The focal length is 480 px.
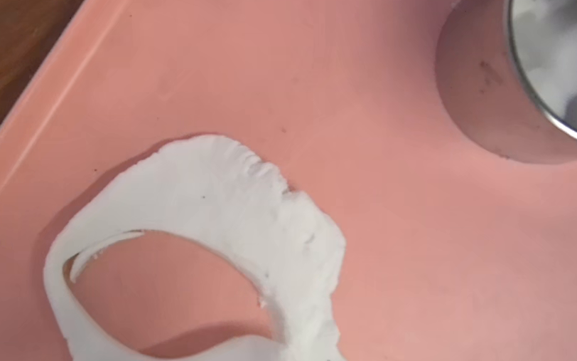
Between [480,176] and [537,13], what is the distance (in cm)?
5.5

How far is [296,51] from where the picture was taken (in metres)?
0.181

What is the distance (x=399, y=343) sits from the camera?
186 millimetres

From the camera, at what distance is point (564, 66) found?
0.198 metres

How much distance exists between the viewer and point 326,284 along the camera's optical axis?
0.176 metres

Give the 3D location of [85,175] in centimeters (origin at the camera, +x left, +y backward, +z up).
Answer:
(7.1, -15.7, 0.1)

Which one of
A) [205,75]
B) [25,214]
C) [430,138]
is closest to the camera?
[25,214]

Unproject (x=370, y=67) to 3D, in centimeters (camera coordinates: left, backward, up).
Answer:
(-2.6, -18.9, 3.8)

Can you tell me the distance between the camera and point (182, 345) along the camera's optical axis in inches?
6.45

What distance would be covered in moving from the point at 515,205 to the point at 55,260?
0.527ft

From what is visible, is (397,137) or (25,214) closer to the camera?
(25,214)

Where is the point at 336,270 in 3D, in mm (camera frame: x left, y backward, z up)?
(-14, -177, -29)

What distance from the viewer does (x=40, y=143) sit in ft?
0.500

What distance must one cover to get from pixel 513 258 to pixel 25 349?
0.562 feet

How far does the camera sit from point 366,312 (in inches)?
7.20

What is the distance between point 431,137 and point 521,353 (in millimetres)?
74

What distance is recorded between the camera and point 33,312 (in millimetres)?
149

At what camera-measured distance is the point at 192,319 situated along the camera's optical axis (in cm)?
16.5

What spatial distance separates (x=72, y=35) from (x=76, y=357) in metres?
0.104

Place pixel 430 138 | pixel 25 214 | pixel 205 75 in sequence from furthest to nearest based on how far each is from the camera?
pixel 430 138 > pixel 205 75 > pixel 25 214

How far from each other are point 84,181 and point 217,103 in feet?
0.178

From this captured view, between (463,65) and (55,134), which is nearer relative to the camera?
(55,134)
